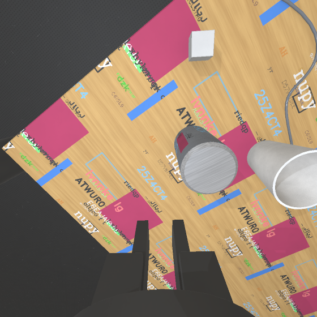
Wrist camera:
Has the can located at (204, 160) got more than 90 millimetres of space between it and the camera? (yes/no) Yes
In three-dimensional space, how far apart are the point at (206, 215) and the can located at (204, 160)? 216 millimetres
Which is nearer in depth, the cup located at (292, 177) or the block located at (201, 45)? The block
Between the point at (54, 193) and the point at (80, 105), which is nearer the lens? The point at (80, 105)
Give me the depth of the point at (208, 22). 243 millimetres
